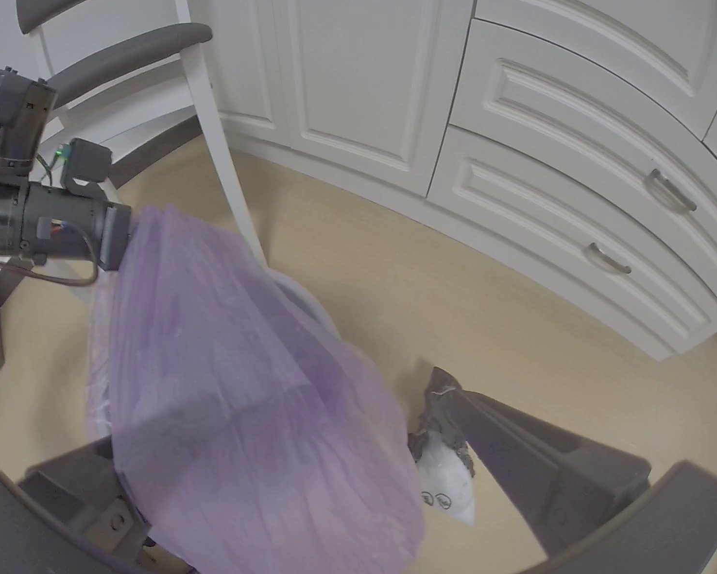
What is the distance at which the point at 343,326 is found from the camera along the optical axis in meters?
0.460

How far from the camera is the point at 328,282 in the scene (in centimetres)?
50.8

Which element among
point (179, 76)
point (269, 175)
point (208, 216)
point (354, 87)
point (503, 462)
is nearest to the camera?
point (503, 462)

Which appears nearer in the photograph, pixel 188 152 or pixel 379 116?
pixel 379 116

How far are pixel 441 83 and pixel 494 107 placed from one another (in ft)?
0.313

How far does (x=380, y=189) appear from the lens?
0.598 m

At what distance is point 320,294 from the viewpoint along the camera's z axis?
0.492 metres

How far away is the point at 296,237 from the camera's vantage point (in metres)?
0.566

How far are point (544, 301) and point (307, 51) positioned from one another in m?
0.752

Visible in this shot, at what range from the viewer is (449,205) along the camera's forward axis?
518 mm

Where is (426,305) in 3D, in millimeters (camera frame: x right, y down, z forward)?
(135, 37, 495)

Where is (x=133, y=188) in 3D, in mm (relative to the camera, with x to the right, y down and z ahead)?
(-801, -348, 648)

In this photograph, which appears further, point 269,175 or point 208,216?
point 269,175

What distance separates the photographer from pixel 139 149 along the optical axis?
0.650m

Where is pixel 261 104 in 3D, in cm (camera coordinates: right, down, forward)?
(-25.7, -49.6, 55.0)

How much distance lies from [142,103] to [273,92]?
433 millimetres

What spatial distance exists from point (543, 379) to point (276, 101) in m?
0.871

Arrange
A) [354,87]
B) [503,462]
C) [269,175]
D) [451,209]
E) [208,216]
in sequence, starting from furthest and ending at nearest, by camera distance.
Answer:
[269,175] > [208,216] > [451,209] > [354,87] > [503,462]

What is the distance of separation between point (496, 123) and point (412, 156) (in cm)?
18.1

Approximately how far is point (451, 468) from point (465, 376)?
173mm

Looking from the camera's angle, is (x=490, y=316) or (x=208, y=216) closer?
(x=490, y=316)

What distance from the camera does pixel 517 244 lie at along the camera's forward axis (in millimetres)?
500

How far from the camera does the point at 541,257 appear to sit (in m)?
0.484
